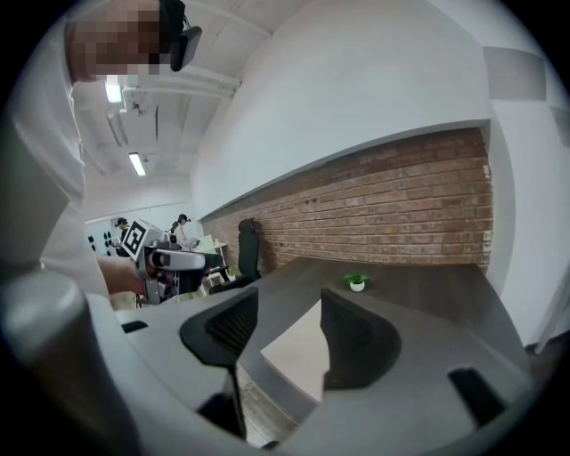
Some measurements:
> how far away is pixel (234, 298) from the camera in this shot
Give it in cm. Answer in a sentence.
The depth of pixel (234, 298) is 7.1 cm.
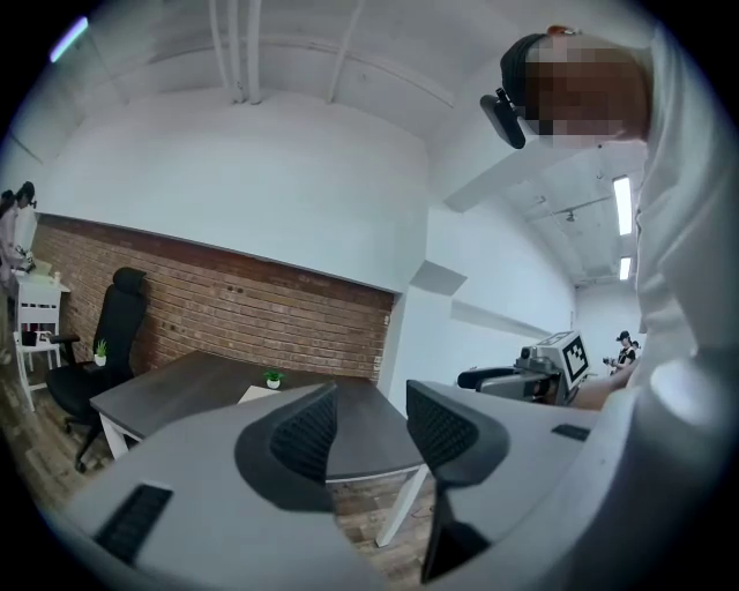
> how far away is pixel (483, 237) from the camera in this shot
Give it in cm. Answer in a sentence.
The depth of pixel (483, 237) is 157.0 cm.
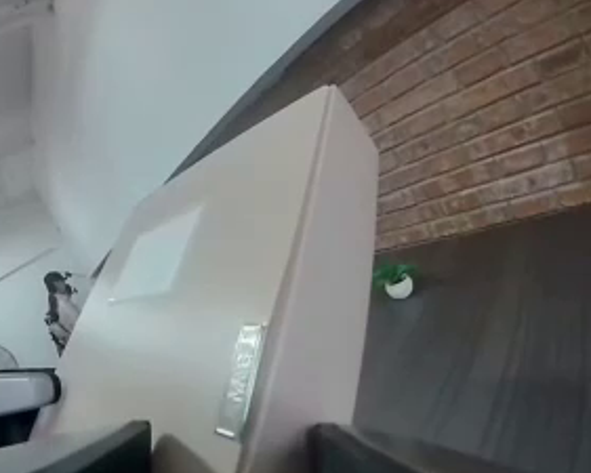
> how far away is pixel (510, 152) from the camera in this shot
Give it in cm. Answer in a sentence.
The depth of pixel (510, 152) is 73.1 cm.
